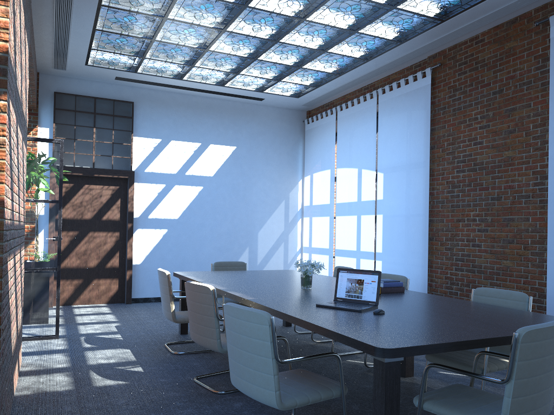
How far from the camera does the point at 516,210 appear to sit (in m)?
5.65

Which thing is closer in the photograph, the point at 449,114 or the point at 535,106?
the point at 535,106

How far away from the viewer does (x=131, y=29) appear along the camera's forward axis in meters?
6.36

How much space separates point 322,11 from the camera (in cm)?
571

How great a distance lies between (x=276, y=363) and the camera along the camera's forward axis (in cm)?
272

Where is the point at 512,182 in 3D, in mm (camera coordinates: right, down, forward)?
(2808, -521, 5713)

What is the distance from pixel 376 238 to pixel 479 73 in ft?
9.71

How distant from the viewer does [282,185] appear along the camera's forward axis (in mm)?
10157

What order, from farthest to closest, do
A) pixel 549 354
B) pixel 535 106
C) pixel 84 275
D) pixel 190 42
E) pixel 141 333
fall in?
pixel 84 275 > pixel 190 42 > pixel 141 333 > pixel 535 106 > pixel 549 354

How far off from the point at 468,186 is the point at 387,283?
2.53 metres

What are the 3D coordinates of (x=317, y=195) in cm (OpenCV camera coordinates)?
(82, -63, 975)

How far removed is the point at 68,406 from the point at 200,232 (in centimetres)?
586

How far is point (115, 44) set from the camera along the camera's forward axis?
6875mm

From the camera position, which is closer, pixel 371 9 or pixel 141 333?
pixel 371 9

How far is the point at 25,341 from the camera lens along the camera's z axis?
5726mm

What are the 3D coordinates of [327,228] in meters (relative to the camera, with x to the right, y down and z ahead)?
(0.98, 0.03, 9.38)

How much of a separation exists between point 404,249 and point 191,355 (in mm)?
3691

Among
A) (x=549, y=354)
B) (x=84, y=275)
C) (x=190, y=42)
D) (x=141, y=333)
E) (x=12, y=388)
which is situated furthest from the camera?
(x=84, y=275)

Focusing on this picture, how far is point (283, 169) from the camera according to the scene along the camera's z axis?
10.2 meters

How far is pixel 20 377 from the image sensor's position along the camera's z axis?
4356mm

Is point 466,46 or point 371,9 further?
point 466,46

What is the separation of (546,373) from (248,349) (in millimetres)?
1634

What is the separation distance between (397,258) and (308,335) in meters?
2.05
